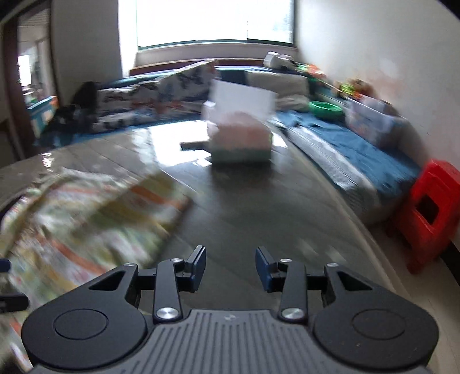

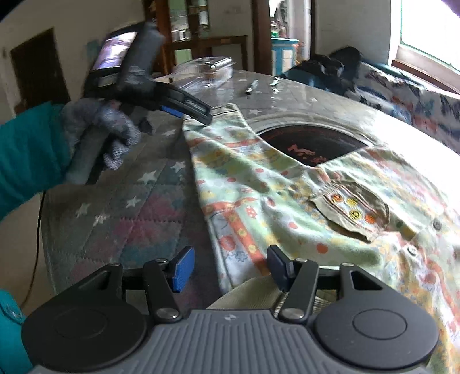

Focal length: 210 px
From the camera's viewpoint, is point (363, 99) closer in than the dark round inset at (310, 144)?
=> no
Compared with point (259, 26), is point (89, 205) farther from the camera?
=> no
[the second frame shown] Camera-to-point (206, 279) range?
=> roughly 15.8 cm
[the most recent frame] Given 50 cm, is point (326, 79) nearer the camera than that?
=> no
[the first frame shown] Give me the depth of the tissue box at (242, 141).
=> roughly 34.8 cm
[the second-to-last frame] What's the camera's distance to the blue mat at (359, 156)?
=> roughly 105.8 cm
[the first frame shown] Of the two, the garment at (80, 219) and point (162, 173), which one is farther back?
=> point (162, 173)
